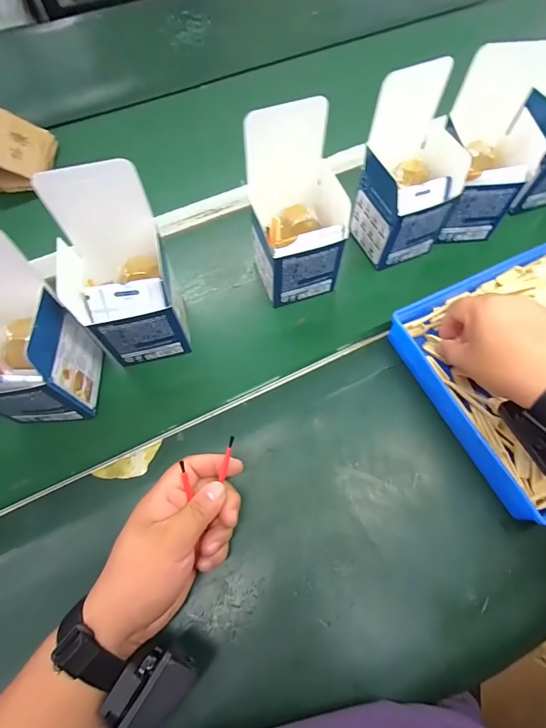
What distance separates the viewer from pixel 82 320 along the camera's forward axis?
1.126 ft

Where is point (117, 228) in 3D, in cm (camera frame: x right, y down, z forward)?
(-14.3, -12.5, 33.8)

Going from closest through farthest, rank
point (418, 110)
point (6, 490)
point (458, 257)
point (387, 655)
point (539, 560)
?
point (387, 655) → point (539, 560) → point (418, 110) → point (6, 490) → point (458, 257)

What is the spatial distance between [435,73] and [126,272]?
0.358 metres

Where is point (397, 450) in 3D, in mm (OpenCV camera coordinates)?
(125, 87, 370)

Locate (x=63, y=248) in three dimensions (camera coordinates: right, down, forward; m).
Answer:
(-0.193, -0.107, 0.339)

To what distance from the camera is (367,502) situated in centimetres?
35.3

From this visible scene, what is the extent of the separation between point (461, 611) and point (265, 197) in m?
0.423

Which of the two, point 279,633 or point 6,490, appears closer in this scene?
point 279,633

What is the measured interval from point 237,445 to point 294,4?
2.895ft

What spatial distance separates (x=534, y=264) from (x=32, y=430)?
1.958 ft

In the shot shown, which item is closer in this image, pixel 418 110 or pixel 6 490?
pixel 418 110

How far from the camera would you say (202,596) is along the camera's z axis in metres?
0.315

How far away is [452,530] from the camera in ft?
1.118

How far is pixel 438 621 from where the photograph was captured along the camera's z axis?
1.016ft

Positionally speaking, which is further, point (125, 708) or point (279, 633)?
point (279, 633)

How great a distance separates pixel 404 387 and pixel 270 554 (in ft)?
0.706

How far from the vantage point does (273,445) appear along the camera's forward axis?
1.237 ft

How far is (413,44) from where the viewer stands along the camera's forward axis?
72.0 centimetres

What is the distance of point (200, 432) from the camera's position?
38.4cm

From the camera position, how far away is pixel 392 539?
0.340m

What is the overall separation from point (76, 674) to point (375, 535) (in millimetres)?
249

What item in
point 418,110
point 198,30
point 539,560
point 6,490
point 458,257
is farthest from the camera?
point 198,30
